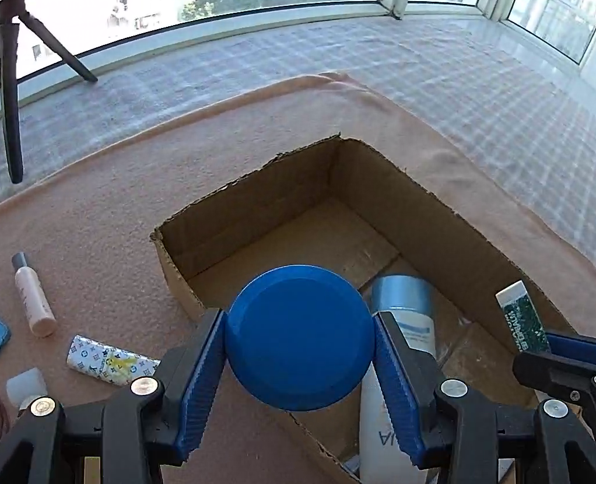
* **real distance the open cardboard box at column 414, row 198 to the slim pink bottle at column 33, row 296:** 29 centimetres.
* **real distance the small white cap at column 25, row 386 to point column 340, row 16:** 81 centimetres.
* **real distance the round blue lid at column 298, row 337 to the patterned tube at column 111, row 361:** 16 centimetres.
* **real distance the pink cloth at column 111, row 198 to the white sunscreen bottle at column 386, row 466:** 29 centimetres.
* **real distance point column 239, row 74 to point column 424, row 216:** 33 centimetres.
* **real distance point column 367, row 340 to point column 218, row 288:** 16 centimetres.
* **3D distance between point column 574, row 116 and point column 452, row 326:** 73 centimetres.
